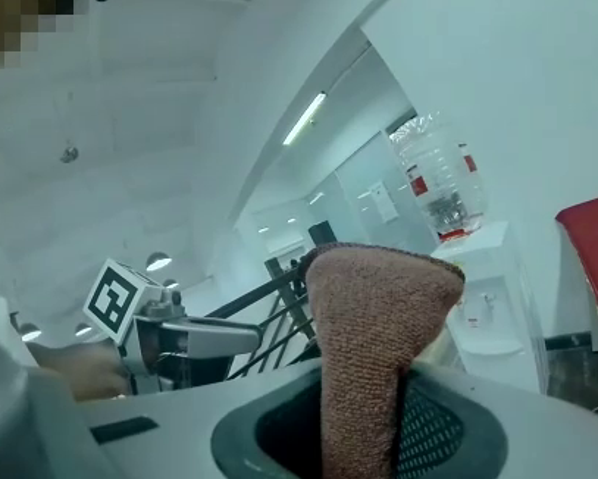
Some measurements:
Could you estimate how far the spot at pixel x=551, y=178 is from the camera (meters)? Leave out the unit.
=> 0.53
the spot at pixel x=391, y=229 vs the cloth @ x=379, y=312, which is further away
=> spot at pixel x=391, y=229
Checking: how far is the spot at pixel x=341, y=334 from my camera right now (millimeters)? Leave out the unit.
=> 76
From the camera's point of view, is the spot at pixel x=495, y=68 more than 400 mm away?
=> Yes.
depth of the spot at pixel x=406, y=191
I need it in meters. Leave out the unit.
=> 3.10
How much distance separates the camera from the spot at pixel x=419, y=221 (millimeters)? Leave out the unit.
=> 3056
